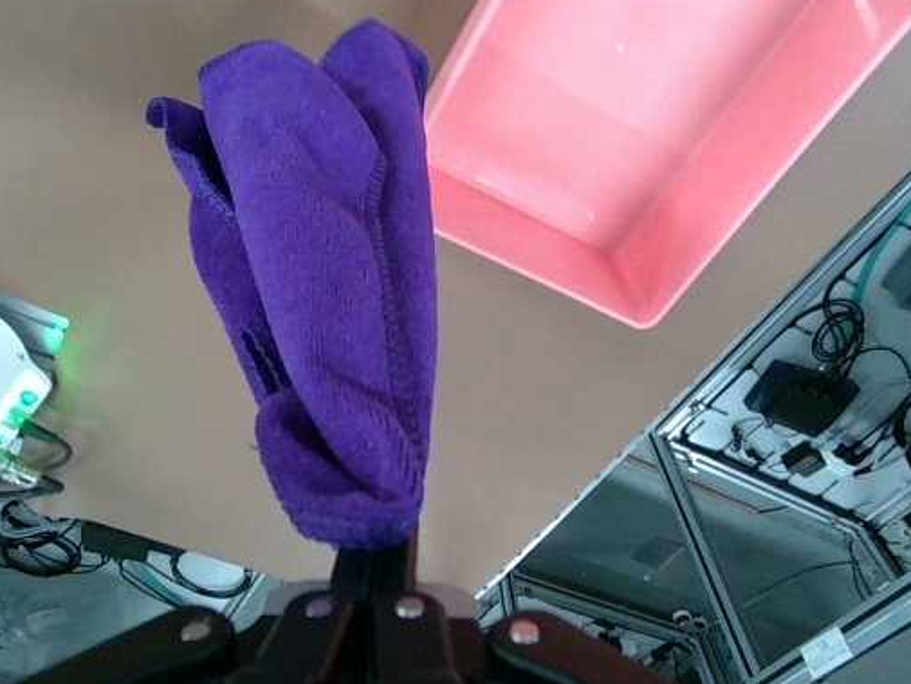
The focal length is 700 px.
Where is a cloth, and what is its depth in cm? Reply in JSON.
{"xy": [302, 161], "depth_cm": 15.6}
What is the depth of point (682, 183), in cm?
59.1
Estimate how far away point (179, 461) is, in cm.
76.6
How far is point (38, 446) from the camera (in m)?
0.741
